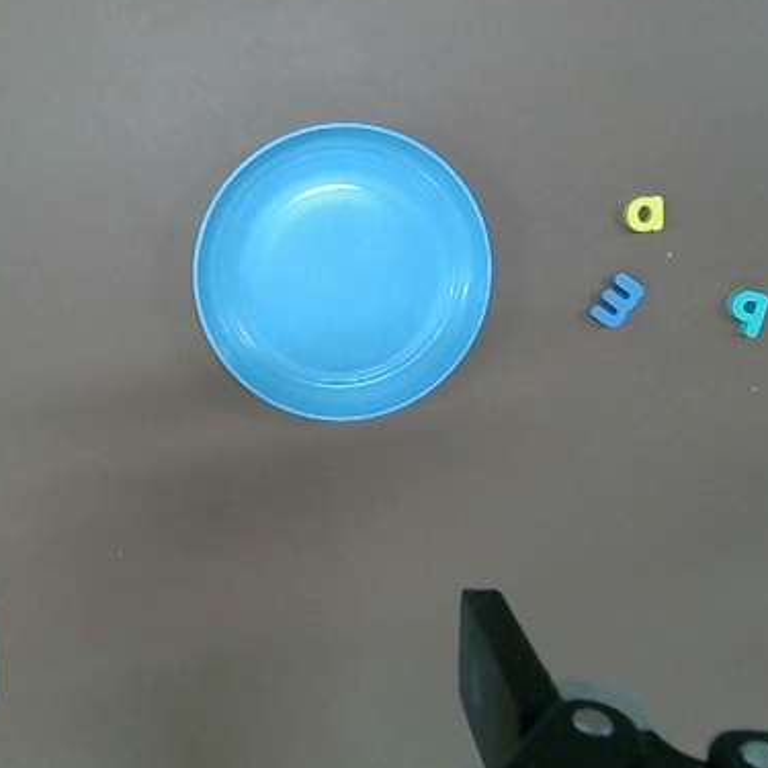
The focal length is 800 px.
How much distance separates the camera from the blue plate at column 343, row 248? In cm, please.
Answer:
Roughly 53.9 cm
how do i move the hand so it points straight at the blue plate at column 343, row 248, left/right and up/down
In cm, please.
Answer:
Right by 5.3 cm, then up by 6.9 cm
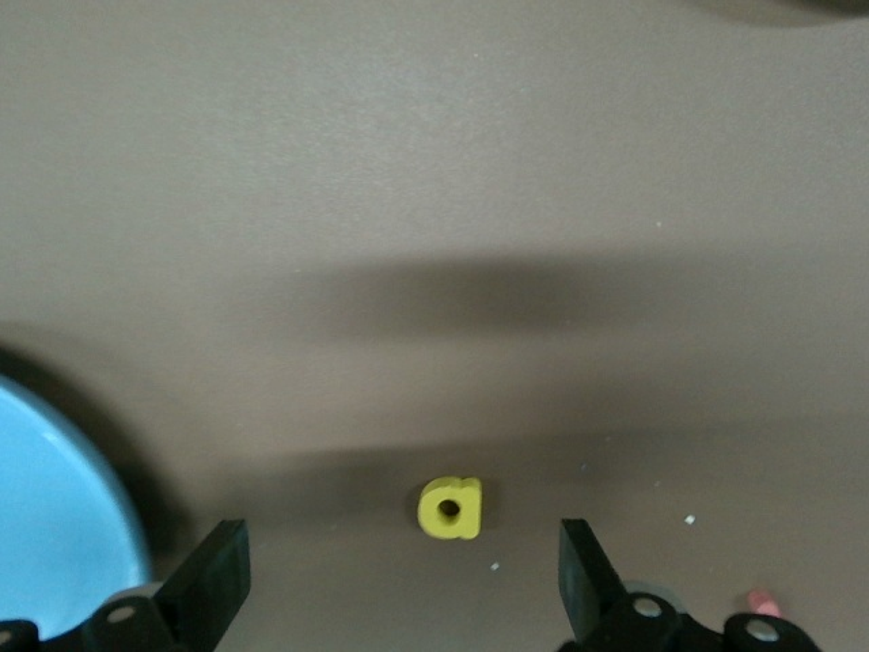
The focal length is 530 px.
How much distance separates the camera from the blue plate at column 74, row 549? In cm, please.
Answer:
Roughly 21.8 cm
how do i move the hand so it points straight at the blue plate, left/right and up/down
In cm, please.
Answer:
Left by 14.2 cm, then down by 3.3 cm
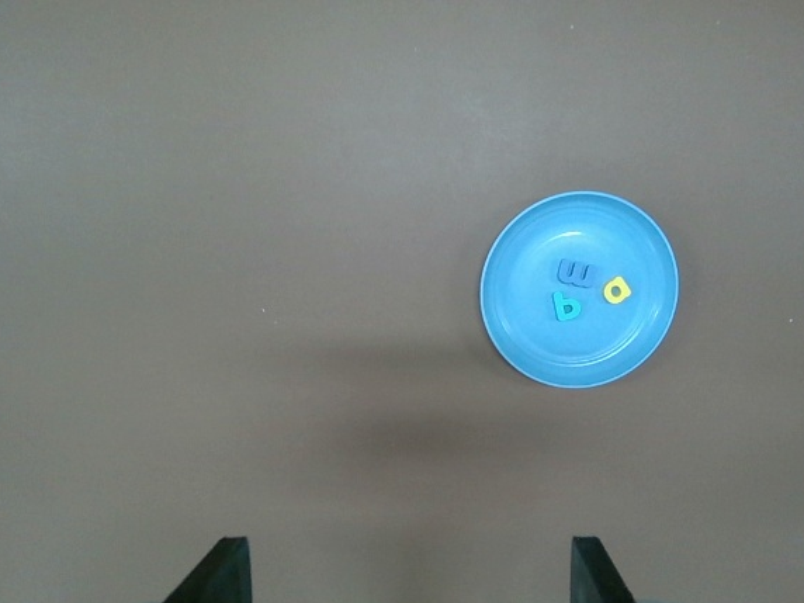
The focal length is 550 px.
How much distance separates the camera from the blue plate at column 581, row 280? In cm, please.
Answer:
Roughly 55.7 cm
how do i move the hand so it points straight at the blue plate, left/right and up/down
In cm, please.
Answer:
Right by 14.7 cm, then up by 9.2 cm
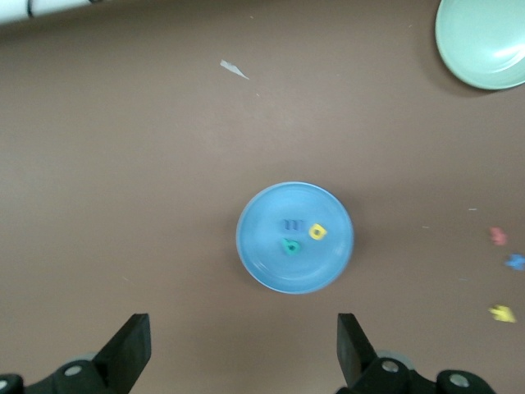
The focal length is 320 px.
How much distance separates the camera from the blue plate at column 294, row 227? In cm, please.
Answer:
Roughly 56.1 cm
